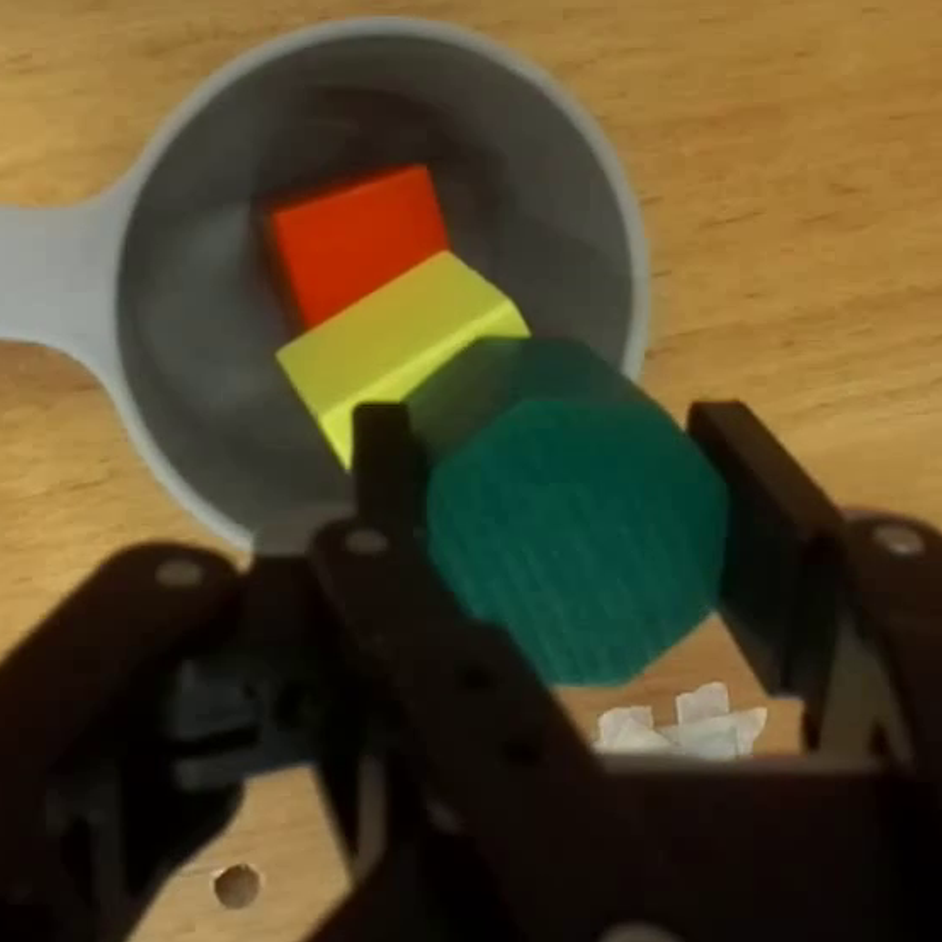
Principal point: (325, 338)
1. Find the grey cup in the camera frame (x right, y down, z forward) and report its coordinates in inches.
-1.2, -0.4, 7.7
